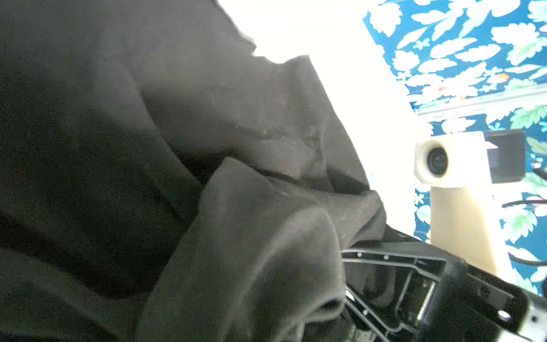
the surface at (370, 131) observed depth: 460 millimeters.
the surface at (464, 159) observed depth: 158 millimeters.
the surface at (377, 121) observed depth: 491 millimeters.
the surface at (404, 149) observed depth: 650 millimeters.
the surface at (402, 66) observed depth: 605 millimeters.
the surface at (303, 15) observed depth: 294 millimeters.
